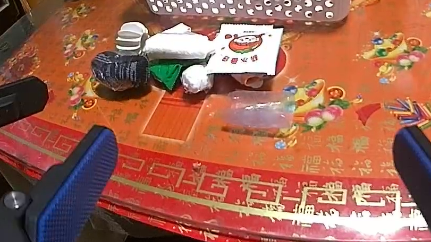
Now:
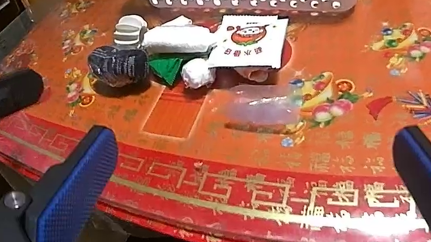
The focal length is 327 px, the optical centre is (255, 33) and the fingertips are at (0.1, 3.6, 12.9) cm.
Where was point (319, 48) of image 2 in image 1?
[312, 56]
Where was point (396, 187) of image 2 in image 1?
[383, 187]
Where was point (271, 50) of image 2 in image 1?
[267, 58]
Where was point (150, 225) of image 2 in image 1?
[151, 221]
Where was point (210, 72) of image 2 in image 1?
[208, 78]
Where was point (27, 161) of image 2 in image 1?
[31, 161]
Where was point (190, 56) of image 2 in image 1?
[189, 62]
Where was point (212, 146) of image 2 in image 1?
[210, 148]
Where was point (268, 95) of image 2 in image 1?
[263, 101]
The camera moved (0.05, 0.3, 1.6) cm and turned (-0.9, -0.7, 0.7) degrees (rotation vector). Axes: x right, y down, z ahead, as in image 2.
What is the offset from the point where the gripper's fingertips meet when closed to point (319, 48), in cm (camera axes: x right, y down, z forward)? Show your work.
In image 1: (312, 56)
Lens distortion: small
Corrected for the turn = (312, 56) rotated by (0.9, 0.7, -0.7) degrees = (316, 50)
Parallax in x = 316 - 319 = -3 px, too small to triangulate
Depth by eye ≈ 32.4 cm
Right of the camera = (x - centre x) · depth / focal length = (319 - 255) · 32.4 / 327 = 6.3 cm
Down from the camera = (y - centre y) · depth / focal length = (48 - 33) · 32.4 / 327 = 1.5 cm
From the fingertips = (right, down, depth) - fingertips = (6.3, 1.5, 32.4) - (0.1, 3.6, 12.9) = (6.2, -2.1, 19.5) cm
Between the fingers? no
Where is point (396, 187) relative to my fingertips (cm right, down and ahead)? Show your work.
In image 1: (383, 187)
Lens distortion: too large to triangulate
Depth by eye ≈ 18.9 cm
Right of the camera ≈ 9.6 cm
Down from the camera ≈ 10.4 cm
From the fingertips = (right, down, depth) - fingertips = (9.6, 10.4, 18.9) - (0.1, 3.6, 12.9) = (9.5, 6.8, 6.0) cm
Between the fingers? no
